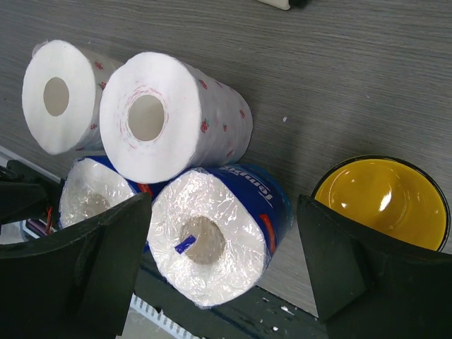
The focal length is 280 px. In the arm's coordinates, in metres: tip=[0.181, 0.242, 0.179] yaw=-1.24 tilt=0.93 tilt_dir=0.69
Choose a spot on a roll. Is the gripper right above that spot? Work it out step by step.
Roll: pixel (171, 120)
Going straight down, the gripper lands at: (289, 182)
Offset right in the picture ≈ -0.066 m
Offset up in the picture ≈ 0.053 m
Picture right, in the arm's axes = (cos(yaw), sin(yaw)) = (cos(-1.24), sin(-1.24)) = (0.325, -0.946)
Picture up, in the arm's axes = (-sin(yaw), cos(yaw)) = (0.946, 0.325)
Move = offset right · picture right + offset up · picture up = -0.066 · (0.325, -0.946) + 0.053 · (0.946, 0.325) = (0.029, 0.080) m
New position = tip + move = (0.181, 0.242) + (0.029, 0.080) = (0.210, 0.322) m
Distance to move = √(0.029² + 0.080²) = 0.085 m
Lined up (within 0.02 m)? 0.085 ≥ 0.02, so no
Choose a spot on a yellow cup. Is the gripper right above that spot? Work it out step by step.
Yellow cup: pixel (383, 193)
Going straight down, the gripper lands at: (289, 182)
Offset right in the picture ≈ 0.089 m
Offset up in the picture ≈ -0.007 m
Picture right, in the arm's axes = (cos(yaw), sin(yaw)) = (cos(-1.24), sin(-1.24)) = (0.325, -0.946)
Picture up, in the arm's axes = (-sin(yaw), cos(yaw)) = (0.946, 0.325)
Move = offset right · picture right + offset up · picture up = 0.089 · (0.325, -0.946) + (-0.007) · (0.946, 0.325) = (0.022, -0.086) m
New position = tip + move = (0.181, 0.242) + (0.022, -0.086) = (0.203, 0.156) m
Distance to move = √(0.022² + (-0.086)²) = 0.089 m
Lined up (within 0.02 m)? 0.089 ≥ 0.02, so no
